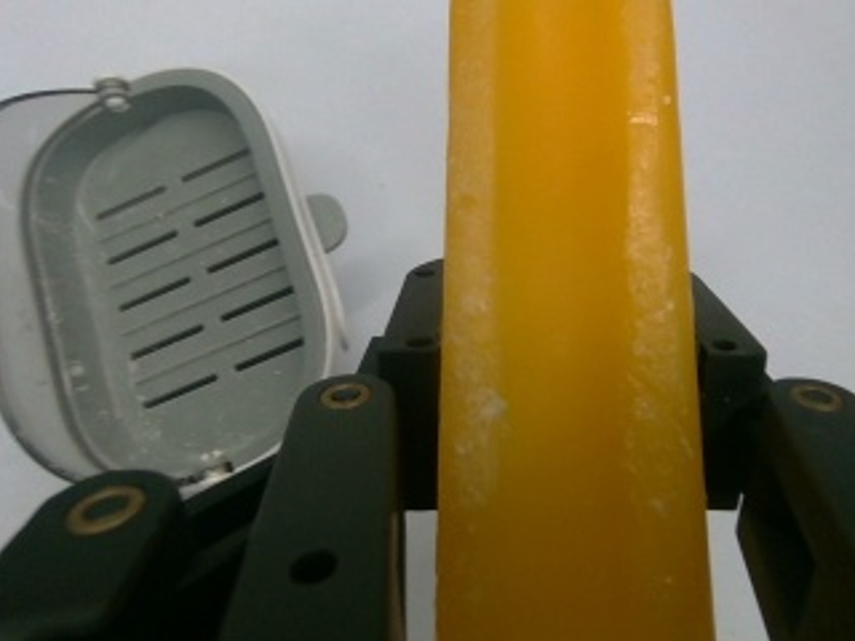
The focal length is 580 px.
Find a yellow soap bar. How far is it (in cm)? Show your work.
Pixel: (565, 332)
Edge pixels: (442, 320), (693, 320)
Size in pixels = 693 − 442 = 251 px
Physical size ≈ 3.3 cm
Depth = focal length × physical size ÷ size in pixels = 580 × 3.3 ÷ 251 = 7.6 cm
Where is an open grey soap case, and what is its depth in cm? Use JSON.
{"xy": [145, 273], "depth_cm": 18.1}
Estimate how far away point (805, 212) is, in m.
0.255
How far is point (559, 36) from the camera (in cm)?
8.1
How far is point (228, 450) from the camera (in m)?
0.163
